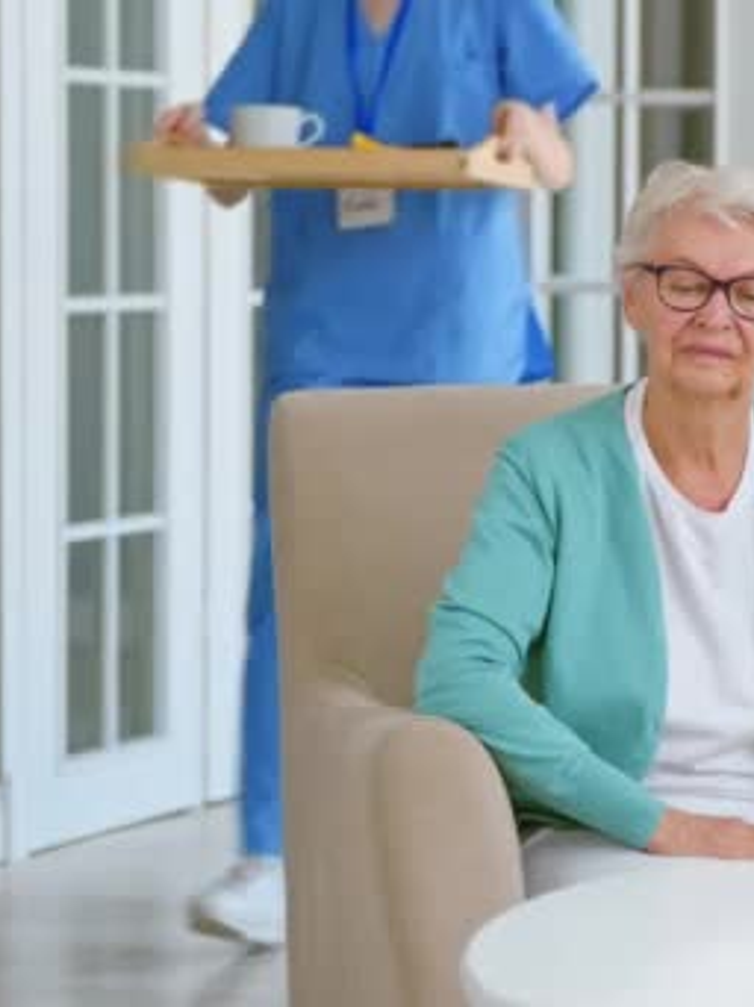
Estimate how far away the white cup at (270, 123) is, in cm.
563.1
